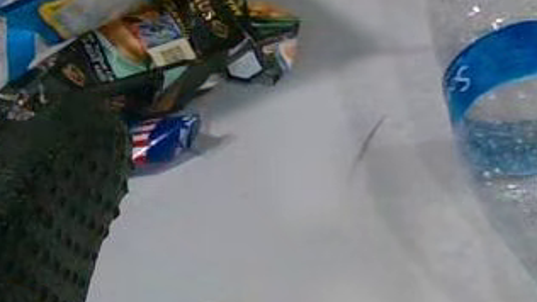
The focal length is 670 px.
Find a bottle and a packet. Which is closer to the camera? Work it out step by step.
Bottle: at (522, 67), depth ≈ 20.4 cm
Packet: at (153, 58), depth ≈ 26.6 cm
Comparison: 20.4 < 26.6
Closer to the camera: bottle
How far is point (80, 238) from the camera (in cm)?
8.3
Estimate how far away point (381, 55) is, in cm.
29.5
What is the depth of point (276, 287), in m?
0.20
